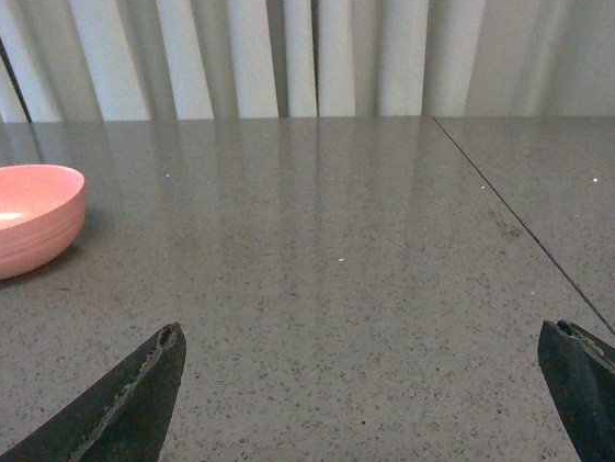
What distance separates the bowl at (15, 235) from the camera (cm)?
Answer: Around 30.2 cm.
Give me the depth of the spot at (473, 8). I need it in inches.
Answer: I'd estimate 25.0 in.
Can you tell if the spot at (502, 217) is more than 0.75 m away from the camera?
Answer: No
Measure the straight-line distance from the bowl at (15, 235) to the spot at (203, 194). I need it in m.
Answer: Best guess: 0.196 m.
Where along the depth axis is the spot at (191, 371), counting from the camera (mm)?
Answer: 257 mm, roughly.
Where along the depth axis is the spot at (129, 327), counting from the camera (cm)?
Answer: Depth: 29.2 cm.
